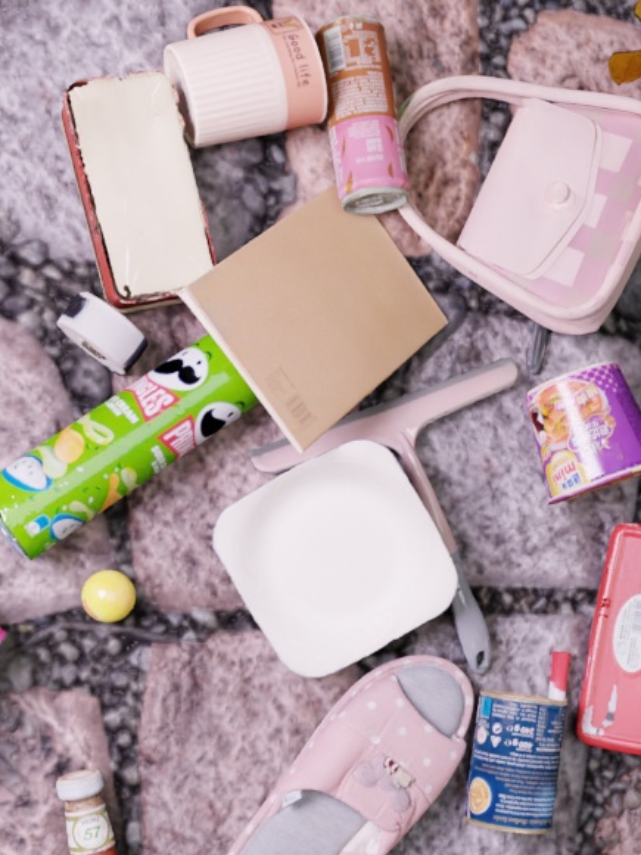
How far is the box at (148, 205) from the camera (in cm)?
102.9
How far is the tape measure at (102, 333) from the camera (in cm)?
102.5
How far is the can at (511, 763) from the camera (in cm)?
114.0
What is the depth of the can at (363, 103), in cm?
108.9
